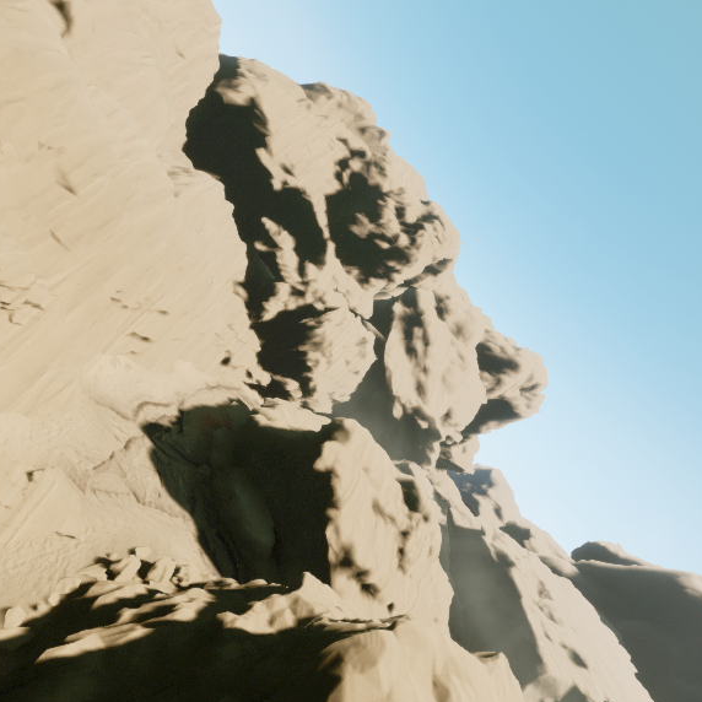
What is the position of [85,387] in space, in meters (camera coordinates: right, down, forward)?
(-17.17, 2.33, 25.97)

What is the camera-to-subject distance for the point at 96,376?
27.2 meters

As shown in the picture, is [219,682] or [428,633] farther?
[428,633]

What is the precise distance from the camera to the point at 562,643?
152ft

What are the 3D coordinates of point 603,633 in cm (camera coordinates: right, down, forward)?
(3735, 4177, 5683)

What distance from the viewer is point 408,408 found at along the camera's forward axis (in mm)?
66710

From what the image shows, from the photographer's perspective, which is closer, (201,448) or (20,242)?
(20,242)

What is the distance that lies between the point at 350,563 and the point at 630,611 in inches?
2937

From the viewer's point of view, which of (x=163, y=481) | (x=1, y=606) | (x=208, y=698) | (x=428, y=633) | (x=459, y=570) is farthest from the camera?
(x=459, y=570)

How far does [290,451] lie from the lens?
31.9 m

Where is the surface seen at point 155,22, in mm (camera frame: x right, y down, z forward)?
(-17483, -29458, 35834)

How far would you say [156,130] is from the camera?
33772 mm

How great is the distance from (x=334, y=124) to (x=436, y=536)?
56321 millimetres

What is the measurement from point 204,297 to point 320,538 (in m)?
21.6

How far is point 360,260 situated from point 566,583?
2340 inches

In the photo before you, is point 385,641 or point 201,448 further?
point 201,448

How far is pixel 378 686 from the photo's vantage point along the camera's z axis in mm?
10186

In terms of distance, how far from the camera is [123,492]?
22417 millimetres

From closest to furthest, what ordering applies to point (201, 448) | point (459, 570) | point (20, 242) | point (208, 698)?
point (208, 698) < point (20, 242) < point (201, 448) < point (459, 570)

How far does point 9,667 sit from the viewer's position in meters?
12.6

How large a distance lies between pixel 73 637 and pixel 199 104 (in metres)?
54.5

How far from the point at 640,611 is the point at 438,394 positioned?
174ft

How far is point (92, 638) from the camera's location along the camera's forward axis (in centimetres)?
1266
